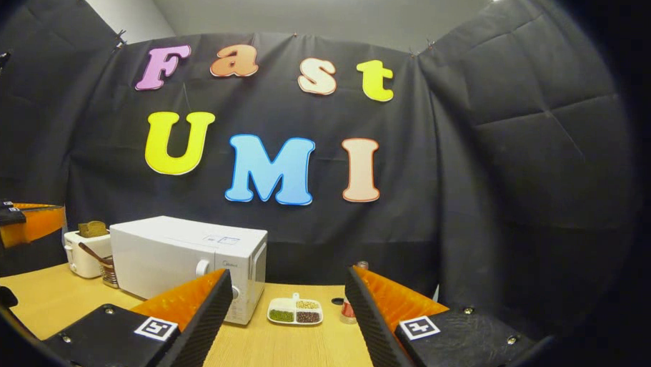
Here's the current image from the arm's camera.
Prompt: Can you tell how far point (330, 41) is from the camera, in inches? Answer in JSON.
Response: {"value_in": 40.7}

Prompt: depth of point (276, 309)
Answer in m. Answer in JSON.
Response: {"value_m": 0.551}

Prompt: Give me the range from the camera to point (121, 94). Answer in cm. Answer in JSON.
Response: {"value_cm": 72.9}

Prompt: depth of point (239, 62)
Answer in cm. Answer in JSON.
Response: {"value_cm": 90.7}

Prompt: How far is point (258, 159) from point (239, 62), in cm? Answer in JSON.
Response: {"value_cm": 57.7}

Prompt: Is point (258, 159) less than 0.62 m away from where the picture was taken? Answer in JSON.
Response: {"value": false}

